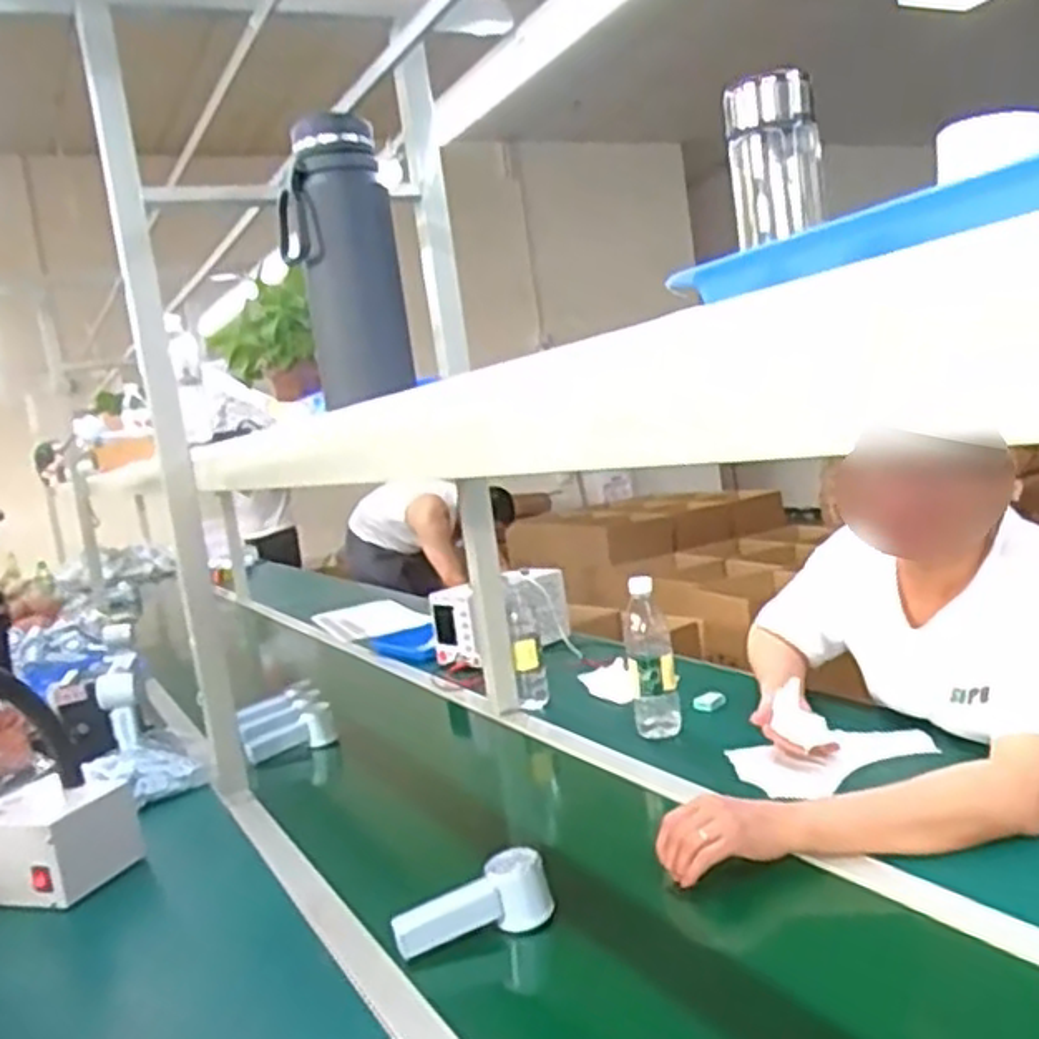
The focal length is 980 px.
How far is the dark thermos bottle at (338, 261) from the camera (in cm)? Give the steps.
Edge pixels: (318, 113), (360, 402)
Real span: about 25.7 cm
Span in pixels = sqrt((360 - 318)^2 + (402 - 113)^2) = 292 px
Distance from the camera = focal length * real span / span in pixels = 980 * 25.7 / 292 = 86.3 cm
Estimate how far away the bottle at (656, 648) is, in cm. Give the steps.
Edge pixels: (637, 576), (661, 741)
Real span: about 24.0 cm
Span in pixels = sqrt((661 - 637)^2 + (741 - 576)^2) = 167 px
Distance from the camera = focal length * real span / span in pixels = 980 * 24.0 / 167 = 140.8 cm
